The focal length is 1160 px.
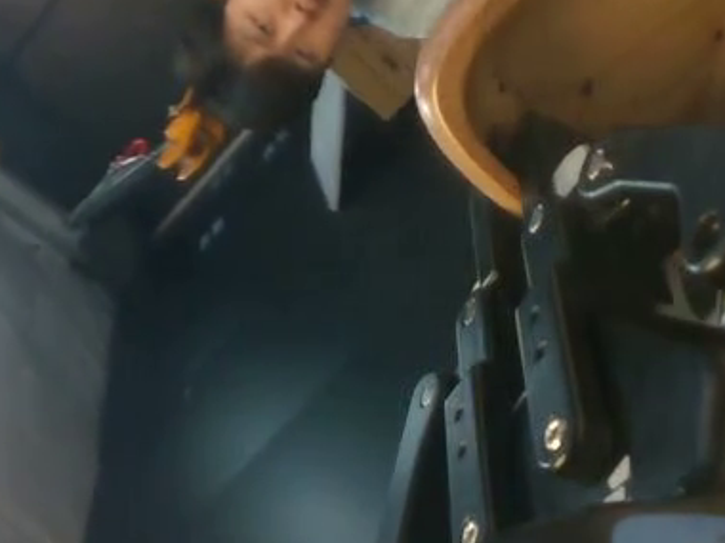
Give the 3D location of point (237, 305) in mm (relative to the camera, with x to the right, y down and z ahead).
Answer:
(-333, 92, 3101)

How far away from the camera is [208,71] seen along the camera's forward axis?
1496 mm

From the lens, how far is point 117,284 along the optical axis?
3.809 m

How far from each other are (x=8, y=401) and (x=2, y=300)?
0.428 metres

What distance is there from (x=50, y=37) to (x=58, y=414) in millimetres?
1282

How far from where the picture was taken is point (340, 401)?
2445 mm

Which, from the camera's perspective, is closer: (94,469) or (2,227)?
(94,469)

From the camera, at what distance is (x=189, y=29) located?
1.515 m

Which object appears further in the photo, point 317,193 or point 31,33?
point 31,33

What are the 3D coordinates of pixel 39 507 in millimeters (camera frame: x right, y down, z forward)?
(-766, 562, 2765)

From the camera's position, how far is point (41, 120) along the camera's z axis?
12.456 ft

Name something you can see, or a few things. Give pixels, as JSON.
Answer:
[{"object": "cup", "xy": [647, 4]}]

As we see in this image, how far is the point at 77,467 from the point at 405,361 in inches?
42.87

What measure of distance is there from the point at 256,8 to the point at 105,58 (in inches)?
95.29

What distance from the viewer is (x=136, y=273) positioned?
12.555 feet

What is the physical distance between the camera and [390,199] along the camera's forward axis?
2804mm

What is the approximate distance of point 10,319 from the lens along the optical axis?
328.9cm

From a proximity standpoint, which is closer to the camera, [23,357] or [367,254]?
[367,254]
